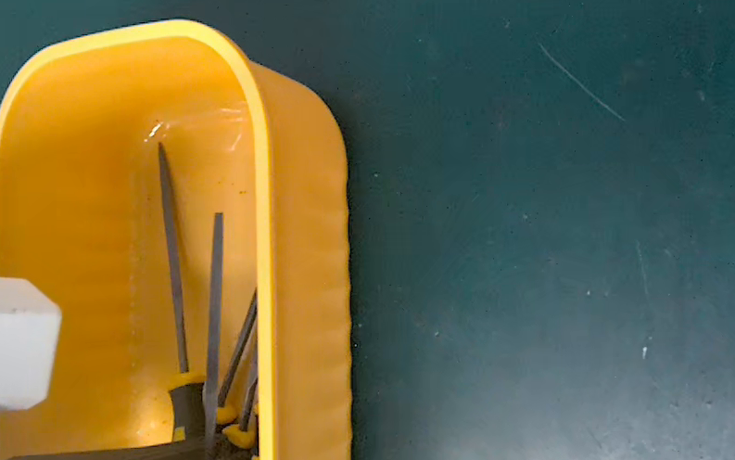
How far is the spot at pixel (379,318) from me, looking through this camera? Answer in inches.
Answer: 11.1 inches
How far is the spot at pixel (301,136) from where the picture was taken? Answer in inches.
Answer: 10.1 inches
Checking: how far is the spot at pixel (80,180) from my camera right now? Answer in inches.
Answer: 13.6 inches
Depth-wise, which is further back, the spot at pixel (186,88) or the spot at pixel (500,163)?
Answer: the spot at pixel (186,88)
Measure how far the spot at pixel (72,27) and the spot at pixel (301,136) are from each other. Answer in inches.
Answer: 8.5 inches
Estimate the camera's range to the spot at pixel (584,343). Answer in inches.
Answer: 9.1 inches
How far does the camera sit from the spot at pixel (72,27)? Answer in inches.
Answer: 15.8 inches
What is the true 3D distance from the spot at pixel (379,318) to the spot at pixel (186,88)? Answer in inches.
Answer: 5.5 inches
